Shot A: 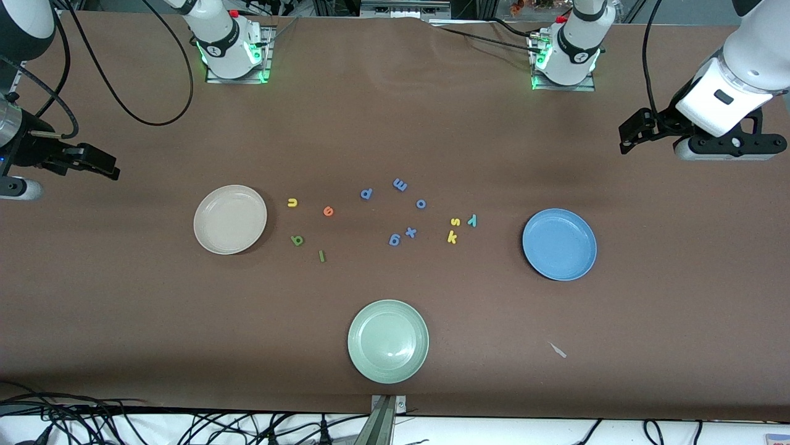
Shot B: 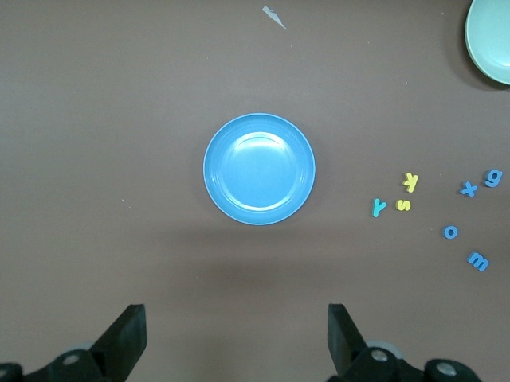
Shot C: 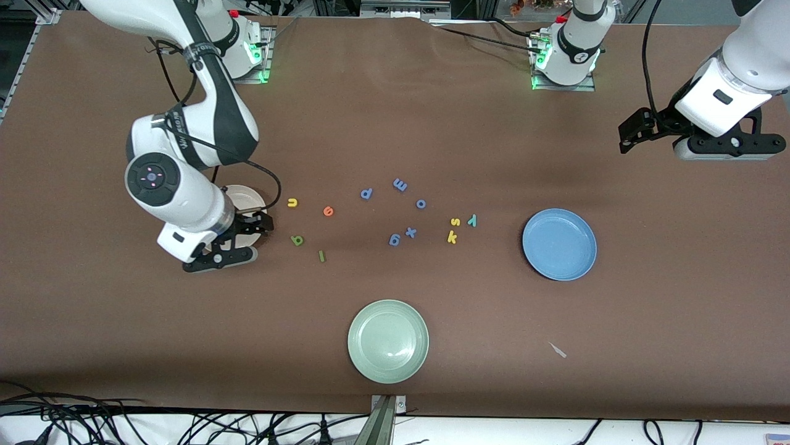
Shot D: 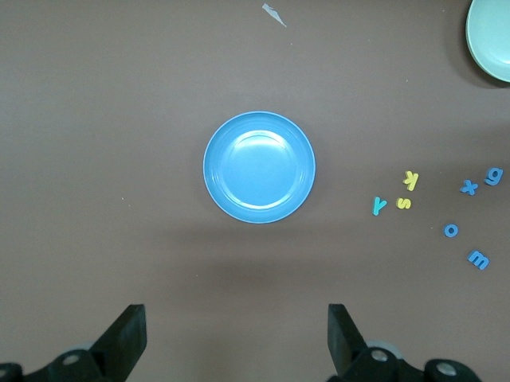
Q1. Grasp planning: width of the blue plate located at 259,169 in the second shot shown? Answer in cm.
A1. roughly 20.0 cm

